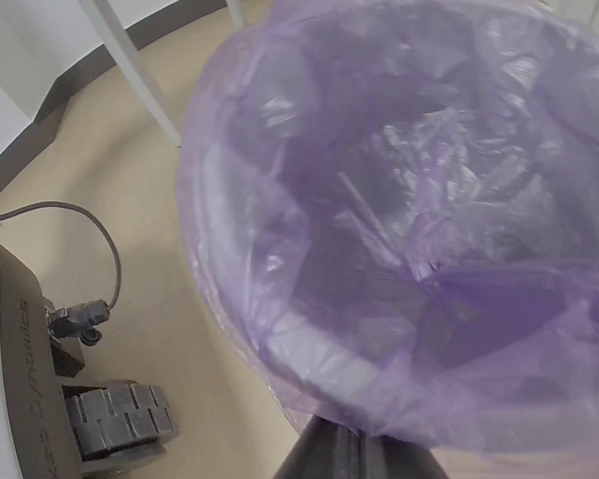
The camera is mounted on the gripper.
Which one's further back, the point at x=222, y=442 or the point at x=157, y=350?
The farther one is the point at x=157, y=350.

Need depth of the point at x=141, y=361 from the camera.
33.4 centimetres, roughly.

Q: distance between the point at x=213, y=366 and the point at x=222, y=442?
Just about 8.5 centimetres.

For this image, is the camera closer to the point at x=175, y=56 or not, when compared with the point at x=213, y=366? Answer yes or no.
no

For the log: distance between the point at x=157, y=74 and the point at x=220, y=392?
About 79.6 centimetres apart.

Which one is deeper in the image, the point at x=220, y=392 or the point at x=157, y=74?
It's the point at x=157, y=74.

